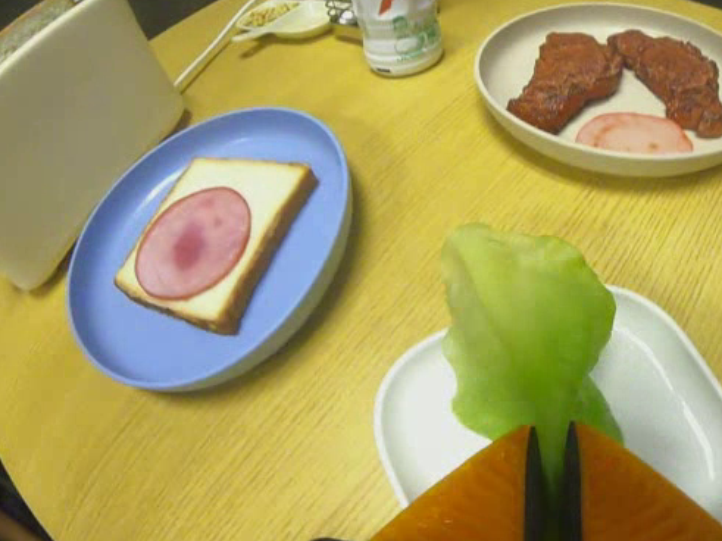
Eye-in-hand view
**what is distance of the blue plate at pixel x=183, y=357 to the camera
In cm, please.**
The distance from the camera to the blue plate at pixel x=183, y=357 is 23.9 cm.

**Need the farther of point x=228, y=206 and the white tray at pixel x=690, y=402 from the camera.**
Of point x=228, y=206 and the white tray at pixel x=690, y=402, the more remote from the camera is point x=228, y=206.

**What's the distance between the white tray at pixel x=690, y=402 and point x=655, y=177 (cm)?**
Straight-line distance, the white tray at pixel x=690, y=402 to point x=655, y=177: 13.5 cm.

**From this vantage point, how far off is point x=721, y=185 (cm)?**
In camera coordinates, point x=721, y=185 has a depth of 20.0 cm.

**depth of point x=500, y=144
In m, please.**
The distance from the camera to point x=500, y=144 is 0.267 m.

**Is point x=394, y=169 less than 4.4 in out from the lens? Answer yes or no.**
no

